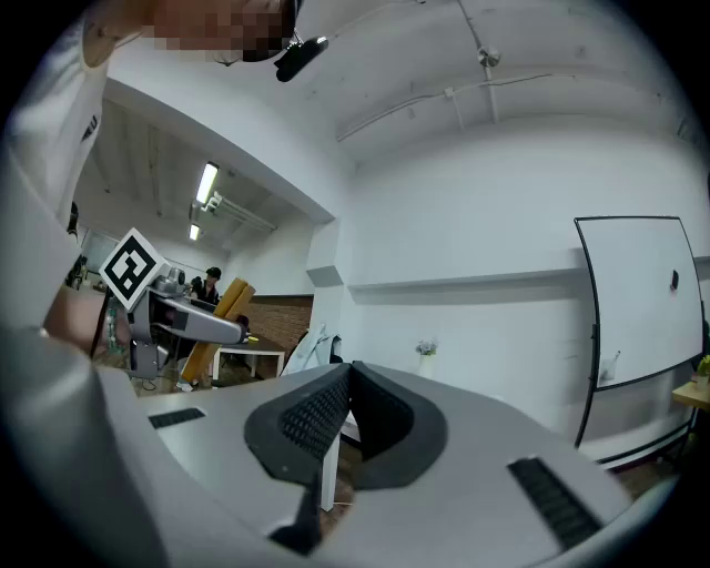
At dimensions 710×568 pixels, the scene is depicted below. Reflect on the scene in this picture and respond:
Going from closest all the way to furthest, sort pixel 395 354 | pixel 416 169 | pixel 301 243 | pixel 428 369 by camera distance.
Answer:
1. pixel 428 369
2. pixel 395 354
3. pixel 416 169
4. pixel 301 243

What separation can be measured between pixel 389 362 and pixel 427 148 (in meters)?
2.154

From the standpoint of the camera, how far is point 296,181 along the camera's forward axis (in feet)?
4.120

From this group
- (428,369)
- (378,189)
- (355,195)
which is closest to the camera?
(428,369)

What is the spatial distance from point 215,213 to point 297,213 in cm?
212.8

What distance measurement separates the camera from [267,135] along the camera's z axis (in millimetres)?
1006

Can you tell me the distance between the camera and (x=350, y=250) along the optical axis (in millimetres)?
1597

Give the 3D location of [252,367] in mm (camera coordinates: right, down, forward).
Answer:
(-1728, 1449, 2344)

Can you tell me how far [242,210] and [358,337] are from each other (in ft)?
9.528

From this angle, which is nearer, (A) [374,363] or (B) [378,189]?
(A) [374,363]

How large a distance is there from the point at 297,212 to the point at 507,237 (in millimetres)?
2802

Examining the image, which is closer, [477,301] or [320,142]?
[477,301]

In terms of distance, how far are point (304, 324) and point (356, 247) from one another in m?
1.131

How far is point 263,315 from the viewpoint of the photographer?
2.611 metres

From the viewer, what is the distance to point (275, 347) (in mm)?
1918

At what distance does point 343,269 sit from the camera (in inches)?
59.07

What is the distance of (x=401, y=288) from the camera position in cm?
138.9

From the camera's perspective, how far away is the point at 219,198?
6.801 feet

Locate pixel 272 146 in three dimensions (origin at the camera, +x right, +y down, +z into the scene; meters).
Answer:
(-0.674, -1.075, 1.050)

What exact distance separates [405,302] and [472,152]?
1.539 m

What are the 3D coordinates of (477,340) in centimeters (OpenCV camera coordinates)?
(82.3, 40.3, 95.9)

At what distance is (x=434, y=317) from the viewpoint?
117.4 cm

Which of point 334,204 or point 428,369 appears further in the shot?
point 334,204
